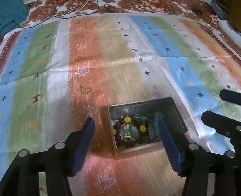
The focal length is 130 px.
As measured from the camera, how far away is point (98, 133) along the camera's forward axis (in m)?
0.277

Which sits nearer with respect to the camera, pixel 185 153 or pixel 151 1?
pixel 185 153

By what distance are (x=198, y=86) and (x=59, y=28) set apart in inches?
24.15

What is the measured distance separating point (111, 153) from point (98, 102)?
128 millimetres

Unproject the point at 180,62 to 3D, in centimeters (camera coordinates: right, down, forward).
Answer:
(21.8, -12.7, 43.8)

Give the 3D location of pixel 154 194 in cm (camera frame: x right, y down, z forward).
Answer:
(5.9, 18.3, 19.7)

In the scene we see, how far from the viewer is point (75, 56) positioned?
41.4 cm

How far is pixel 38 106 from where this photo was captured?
0.295 metres

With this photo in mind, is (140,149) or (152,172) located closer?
(140,149)

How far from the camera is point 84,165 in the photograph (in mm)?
224

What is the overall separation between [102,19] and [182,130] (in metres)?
0.597

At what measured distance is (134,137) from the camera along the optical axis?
27.2 centimetres

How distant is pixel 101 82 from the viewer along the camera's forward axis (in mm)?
361

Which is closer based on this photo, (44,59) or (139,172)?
(139,172)

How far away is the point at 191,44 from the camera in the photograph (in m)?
0.532

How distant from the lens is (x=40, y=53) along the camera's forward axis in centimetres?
40.6

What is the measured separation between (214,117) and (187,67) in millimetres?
367
